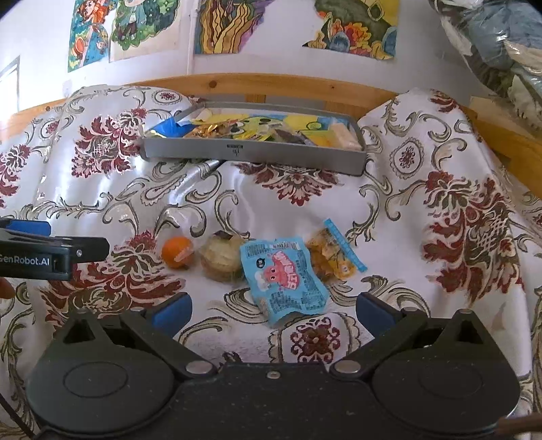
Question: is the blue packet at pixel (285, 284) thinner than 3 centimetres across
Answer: No.

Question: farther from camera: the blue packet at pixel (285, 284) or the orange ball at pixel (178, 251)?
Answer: The orange ball.

